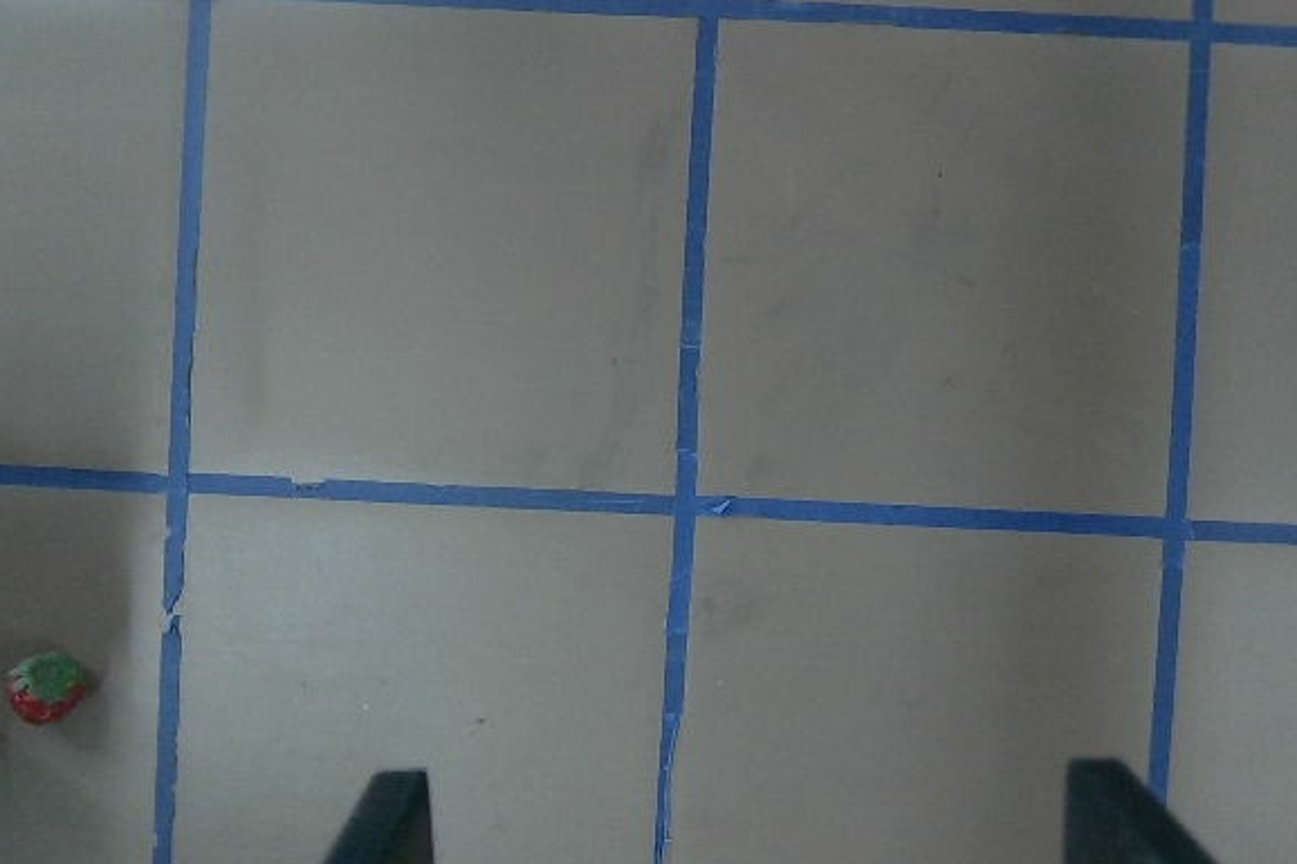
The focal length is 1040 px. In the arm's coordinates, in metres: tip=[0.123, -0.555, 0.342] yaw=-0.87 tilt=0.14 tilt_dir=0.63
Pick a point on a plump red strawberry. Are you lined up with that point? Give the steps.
Plump red strawberry: pixel (48, 681)
Where the gripper would land: (690, 561)
Error right in the picture ≈ -0.298 m
Error up in the picture ≈ -0.047 m
Picture right, in the arm's axes = (cos(yaw), sin(yaw)) = (cos(-0.87), sin(-0.87)) = (0.645, -0.764)
Picture up, in the arm's axes = (-sin(yaw), cos(yaw)) = (0.764, 0.645)
Move = error right × picture right + error up × picture up = -0.298 × (0.645, -0.764) + (-0.047) × (0.764, 0.645) = (-0.228, 0.197) m
New position = tip + move = (0.123, -0.555) + (-0.228, 0.197) = (-0.105, -0.358) m
Distance to move = √((-0.228)² + 0.197²) = 0.301 m
Lined up (within 0.02 m)? 0.301 ≥ 0.02, so no
